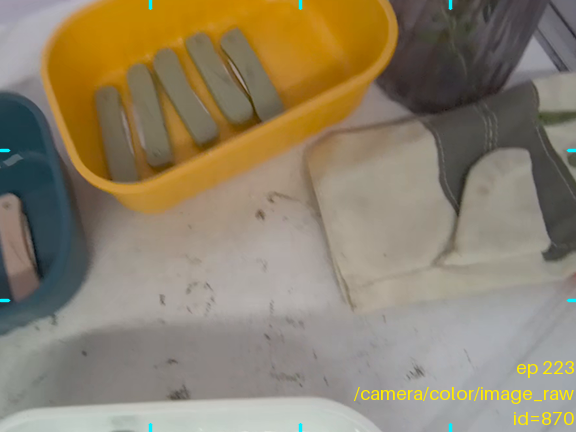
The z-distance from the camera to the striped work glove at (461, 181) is 13.5 in.
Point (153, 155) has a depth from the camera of 13.5 in.
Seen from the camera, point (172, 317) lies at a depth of 12.2 in.
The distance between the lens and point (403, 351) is 12.2 in.
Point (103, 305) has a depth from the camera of 12.2 in.
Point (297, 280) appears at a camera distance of 12.8 in.
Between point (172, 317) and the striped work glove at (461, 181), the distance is 8.8 in.
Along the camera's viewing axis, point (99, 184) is 10.8 in out.
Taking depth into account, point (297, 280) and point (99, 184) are 6.0 in apart.
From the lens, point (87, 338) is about 11.8 in away.
